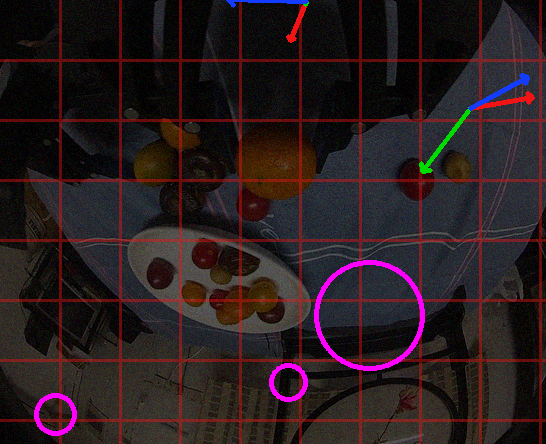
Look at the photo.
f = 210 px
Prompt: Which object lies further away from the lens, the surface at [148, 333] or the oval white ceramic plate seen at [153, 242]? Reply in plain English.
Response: the surface at [148, 333]

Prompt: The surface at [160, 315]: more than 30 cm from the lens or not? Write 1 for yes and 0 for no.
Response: 1

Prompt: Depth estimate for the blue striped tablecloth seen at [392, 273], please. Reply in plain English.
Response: Approximately 23.3 cm.

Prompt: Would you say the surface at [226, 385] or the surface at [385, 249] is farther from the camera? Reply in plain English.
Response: The surface at [226, 385] is deeper.

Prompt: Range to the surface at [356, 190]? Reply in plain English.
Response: The surface at [356, 190] sits about 16.6 cm away.

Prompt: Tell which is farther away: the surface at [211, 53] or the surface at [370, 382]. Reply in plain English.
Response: The surface at [370, 382].

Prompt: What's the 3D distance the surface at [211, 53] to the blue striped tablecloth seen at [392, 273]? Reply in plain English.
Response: 29.4 cm or so.

